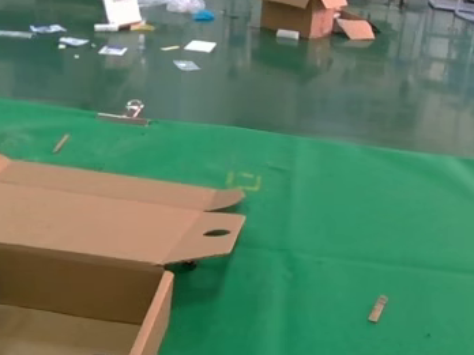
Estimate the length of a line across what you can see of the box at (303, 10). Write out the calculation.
Real span ~ 56.7 cm
Endpoints: (261, 6), (335, 14)
Apparent span = sqrt((335 - 261)**2 + (14 - 6)**2) = 74 px
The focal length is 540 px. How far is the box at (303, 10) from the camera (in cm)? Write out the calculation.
Distance from the camera = focal length * real span / apparent span = 540 * 56.7 / 74 = 413.8 cm
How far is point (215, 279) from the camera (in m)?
0.463
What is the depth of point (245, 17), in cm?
460.5
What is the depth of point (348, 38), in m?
4.307
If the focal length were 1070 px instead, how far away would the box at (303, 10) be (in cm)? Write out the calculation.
Distance from the camera = focal length * real span / apparent span = 1070 * 56.7 / 74 = 819.9 cm
